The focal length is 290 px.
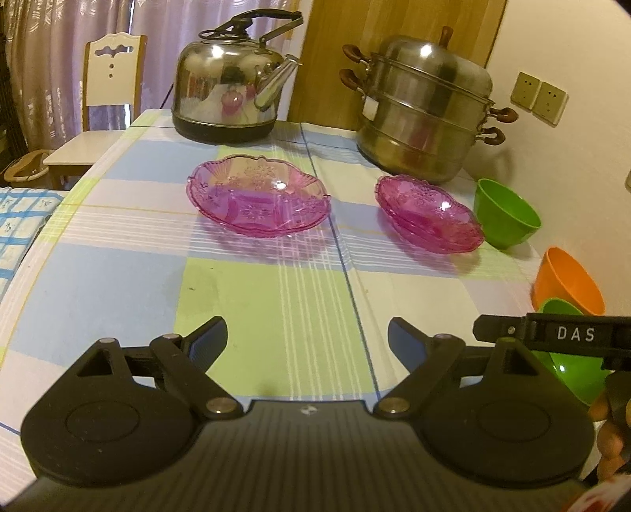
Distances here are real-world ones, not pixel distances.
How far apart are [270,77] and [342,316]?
15.64 inches

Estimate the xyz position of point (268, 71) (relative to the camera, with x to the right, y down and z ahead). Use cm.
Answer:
(-6.8, -31.4, 44.8)

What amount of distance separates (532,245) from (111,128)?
1.90 metres

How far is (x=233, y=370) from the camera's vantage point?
219 mm

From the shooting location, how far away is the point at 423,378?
7.1 cm

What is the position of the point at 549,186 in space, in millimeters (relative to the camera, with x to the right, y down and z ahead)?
(518, -134, 458)

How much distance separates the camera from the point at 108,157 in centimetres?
40.8

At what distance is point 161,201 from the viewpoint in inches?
13.97

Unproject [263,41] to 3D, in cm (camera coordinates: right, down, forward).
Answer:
(-7.7, -36.9, 42.3)

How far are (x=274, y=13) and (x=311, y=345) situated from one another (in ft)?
2.02

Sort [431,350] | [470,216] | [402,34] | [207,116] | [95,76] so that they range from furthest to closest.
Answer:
[95,76], [402,34], [207,116], [470,216], [431,350]

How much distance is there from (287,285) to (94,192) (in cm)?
31.2

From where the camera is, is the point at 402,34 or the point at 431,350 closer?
the point at 431,350

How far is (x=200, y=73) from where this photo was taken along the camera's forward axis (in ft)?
1.40

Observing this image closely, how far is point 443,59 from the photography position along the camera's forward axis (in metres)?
0.40

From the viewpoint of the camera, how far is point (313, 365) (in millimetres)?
240

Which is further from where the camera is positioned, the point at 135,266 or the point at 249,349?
the point at 135,266

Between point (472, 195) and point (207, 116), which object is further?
point (472, 195)

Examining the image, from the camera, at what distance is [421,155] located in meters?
0.51

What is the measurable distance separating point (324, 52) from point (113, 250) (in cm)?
60.7

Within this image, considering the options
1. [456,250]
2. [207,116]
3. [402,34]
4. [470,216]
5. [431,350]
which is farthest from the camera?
[402,34]

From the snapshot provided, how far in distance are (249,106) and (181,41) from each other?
1.13 m

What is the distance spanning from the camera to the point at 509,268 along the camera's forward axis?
41.6cm
